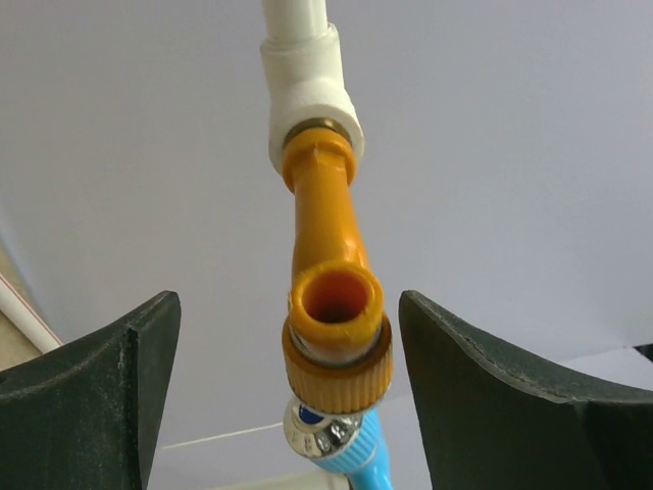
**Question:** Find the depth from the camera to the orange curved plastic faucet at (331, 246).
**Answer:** 0.117 metres

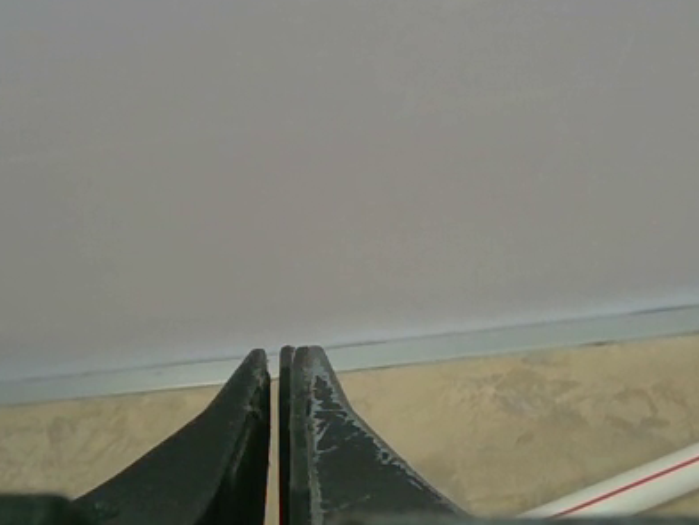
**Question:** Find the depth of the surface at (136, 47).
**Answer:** 0.391 metres

